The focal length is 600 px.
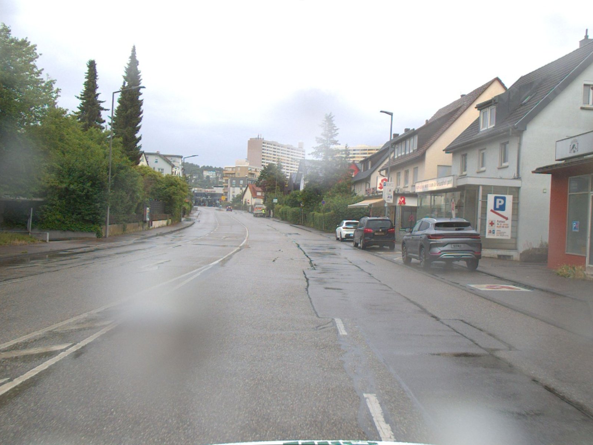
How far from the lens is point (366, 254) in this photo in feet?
91.1

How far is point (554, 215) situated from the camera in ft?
68.4

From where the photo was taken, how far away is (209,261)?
68.4ft

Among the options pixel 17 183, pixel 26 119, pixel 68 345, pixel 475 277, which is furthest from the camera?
pixel 26 119

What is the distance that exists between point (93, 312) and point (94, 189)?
26713mm

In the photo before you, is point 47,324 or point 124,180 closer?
point 47,324

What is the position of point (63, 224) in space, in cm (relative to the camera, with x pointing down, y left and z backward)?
(13, 1351, -3473)

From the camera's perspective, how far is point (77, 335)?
791 centimetres

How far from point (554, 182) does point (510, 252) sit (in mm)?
8221

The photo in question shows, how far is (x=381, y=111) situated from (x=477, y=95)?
11.5m

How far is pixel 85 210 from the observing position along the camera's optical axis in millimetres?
34664

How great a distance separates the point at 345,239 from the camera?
43.0 m

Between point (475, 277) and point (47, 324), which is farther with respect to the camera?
point (475, 277)

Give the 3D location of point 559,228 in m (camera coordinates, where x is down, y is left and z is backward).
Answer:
(0.19, -8.98, -20.35)

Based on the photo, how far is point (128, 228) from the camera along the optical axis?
41.9 m

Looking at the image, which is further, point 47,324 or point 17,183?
point 17,183

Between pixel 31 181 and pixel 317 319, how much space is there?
22577 millimetres

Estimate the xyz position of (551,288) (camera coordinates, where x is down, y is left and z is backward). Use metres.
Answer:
(1.51, -6.16, -14.44)

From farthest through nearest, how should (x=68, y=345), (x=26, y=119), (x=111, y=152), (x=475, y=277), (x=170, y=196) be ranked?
(x=170, y=196), (x=111, y=152), (x=26, y=119), (x=475, y=277), (x=68, y=345)

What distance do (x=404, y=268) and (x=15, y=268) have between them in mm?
12046

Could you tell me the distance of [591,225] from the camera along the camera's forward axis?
59.4 feet

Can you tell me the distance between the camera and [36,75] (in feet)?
85.8

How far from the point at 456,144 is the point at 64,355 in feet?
107
